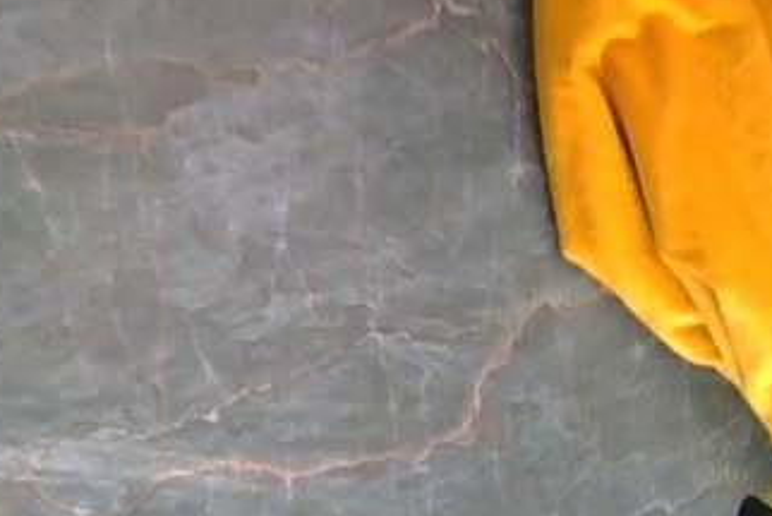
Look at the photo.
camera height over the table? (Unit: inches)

8.5

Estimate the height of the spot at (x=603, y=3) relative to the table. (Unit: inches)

0.8

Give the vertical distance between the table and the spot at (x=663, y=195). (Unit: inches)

1.0

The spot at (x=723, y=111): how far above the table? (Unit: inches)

1.1

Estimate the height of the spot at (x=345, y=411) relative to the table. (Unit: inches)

0.0

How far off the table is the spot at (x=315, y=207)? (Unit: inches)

0.0

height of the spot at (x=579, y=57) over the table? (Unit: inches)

0.7

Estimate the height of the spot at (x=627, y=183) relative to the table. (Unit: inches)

0.7

